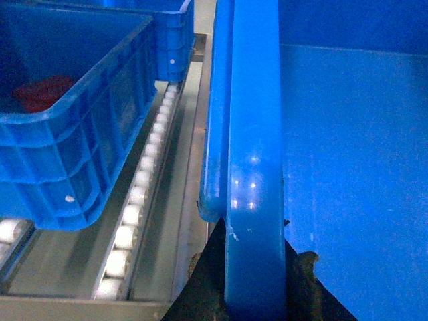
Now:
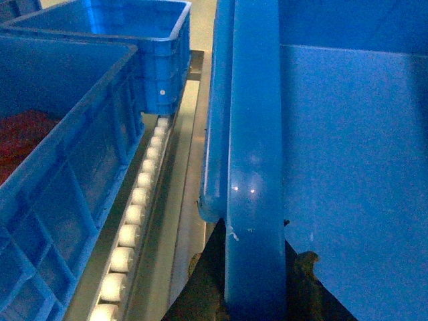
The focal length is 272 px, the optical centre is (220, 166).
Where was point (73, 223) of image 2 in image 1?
[108, 140]
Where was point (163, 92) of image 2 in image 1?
[173, 61]
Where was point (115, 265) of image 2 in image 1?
[138, 182]
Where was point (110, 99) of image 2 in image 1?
[133, 53]
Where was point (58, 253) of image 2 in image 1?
[100, 155]
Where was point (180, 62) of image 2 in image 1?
[187, 38]
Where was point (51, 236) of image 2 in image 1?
[96, 139]
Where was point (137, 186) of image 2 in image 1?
[152, 133]
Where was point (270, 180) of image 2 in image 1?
moved
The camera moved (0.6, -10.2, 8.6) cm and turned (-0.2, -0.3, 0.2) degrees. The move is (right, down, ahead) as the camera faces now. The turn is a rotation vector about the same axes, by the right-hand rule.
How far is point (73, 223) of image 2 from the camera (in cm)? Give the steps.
Match in image 1: (108, 140)
Lens distortion: small
Without the rotation = (108, 140) rotated by (0.2, 0.3, -0.2) degrees = (110, 139)
Shift in y = 139 - 223 = -84 px
Pixels from centre = 139 - 166 = -27 px
Depth = (focal length × move down - pixels from centre × move ahead) / shift = (272 × (-10.2) - (-27) × 8.6) / (-84) = (-2774.4 - (-232.2)) / (-84) = -2542.2 / (-84) = 30.3 cm
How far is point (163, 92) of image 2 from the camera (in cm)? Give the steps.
Match in image 1: (173, 61)
Lens distortion: small
Without the rotation = (173, 61) rotated by (0.2, 0.3, -0.2) degrees = (174, 60)
Shift in y = 60 - 92 = -32 px
Pixels from centre = 60 - 166 = -106 px
Depth = (focal length × move down - pixels from centre × move ahead) / shift = (272 × (-10.2) - (-106) × 8.6) / (-32) = (-2774.4 - (-911.6)) / (-32) = -1862.8 / (-32) = 58.2 cm
